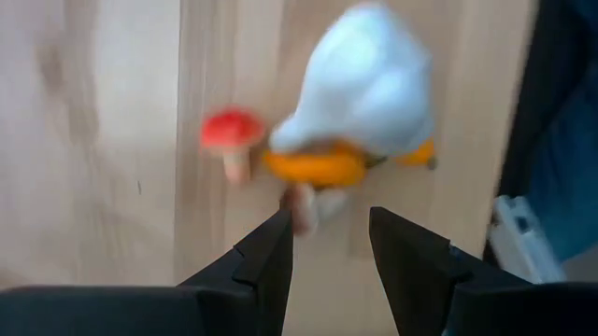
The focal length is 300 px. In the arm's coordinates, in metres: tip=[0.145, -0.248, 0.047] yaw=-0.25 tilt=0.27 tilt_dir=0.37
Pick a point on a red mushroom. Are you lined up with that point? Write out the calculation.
Red mushroom: at (229, 135)
Where the gripper would land: (303, 193)
Gap right in the picture ≈ -0.034 m
Gap up in the picture ≈ 0.029 m
Picture right, in the arm's axes = (cos(yaw), sin(yaw)) = (cos(-0.25), sin(-0.25)) = (0.969, -0.247)
Picture up, in the arm's axes = (-sin(yaw), cos(yaw)) = (0.247, 0.969)
Move = gap right × picture right + gap up × picture up = -0.034 × (0.969, -0.247) + 0.029 × (0.247, 0.969) = (-0.026, 0.036) m
Target = tip + move = (0.145, -0.248) + (-0.026, 0.036) = (0.119, -0.212) m
Length of the move = √((-0.026)² + 0.036²) = 0.044 m
Lined up (within 0.02 m)? 0.044 ≥ 0.02, so no
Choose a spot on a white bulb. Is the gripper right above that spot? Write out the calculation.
White bulb: at (364, 85)
Where the gripper would land: (303, 193)
Gap right in the picture ≈ 0.013 m
Gap up in the picture ≈ 0.049 m
Picture right, in the arm's axes = (cos(yaw), sin(yaw)) = (cos(-0.25), sin(-0.25)) = (0.969, -0.247)
Picture up, in the arm's axes = (-sin(yaw), cos(yaw)) = (0.247, 0.969)
Move = gap right × picture right + gap up × picture up = 0.013 × (0.969, -0.247) + 0.049 × (0.247, 0.969) = (0.025, 0.044) m
Target = tip + move = (0.145, -0.248) + (0.025, 0.044) = (0.170, -0.204) m
Length of the move = √(0.025² + 0.044²) = 0.051 m
Lined up (within 0.02 m)? 0.051 ≥ 0.02, so no
